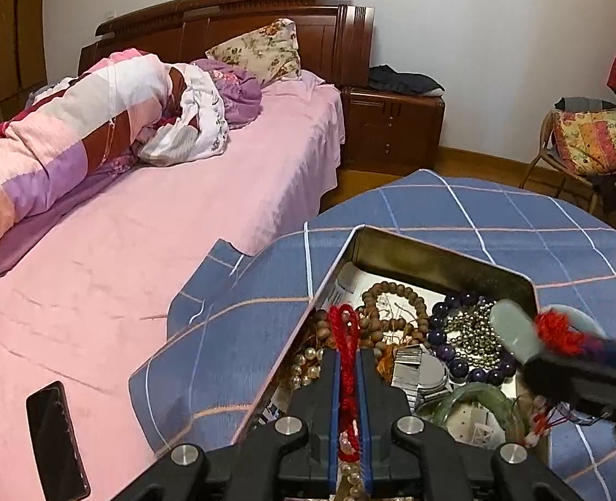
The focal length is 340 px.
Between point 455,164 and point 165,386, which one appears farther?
point 455,164

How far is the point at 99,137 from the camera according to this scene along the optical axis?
668mm

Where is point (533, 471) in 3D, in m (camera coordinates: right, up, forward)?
(0.048, -0.048, 0.049)

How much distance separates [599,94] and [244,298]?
258.3cm

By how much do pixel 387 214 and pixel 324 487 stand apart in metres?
0.310

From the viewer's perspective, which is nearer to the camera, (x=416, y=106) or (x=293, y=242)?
(x=293, y=242)

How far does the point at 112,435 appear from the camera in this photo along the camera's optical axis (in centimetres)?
28.6

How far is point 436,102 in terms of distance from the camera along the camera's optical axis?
1507 mm

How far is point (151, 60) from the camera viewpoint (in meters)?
0.804

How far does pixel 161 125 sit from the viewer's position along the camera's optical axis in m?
0.859

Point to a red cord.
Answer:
(346, 332)

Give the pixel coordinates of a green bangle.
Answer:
[471,396]

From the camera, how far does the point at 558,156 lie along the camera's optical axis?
3.776 ft

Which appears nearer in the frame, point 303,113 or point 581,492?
point 581,492

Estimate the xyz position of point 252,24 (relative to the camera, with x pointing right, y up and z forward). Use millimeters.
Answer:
(-337, 1241, 1531)

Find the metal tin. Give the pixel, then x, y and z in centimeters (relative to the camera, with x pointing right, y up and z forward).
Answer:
[450, 259], at (10.8, -0.6, 23.8)

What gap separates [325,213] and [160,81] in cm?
80.8

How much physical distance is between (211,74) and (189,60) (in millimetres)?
853

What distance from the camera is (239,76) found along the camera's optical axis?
1.117 meters

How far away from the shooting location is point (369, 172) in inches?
70.32
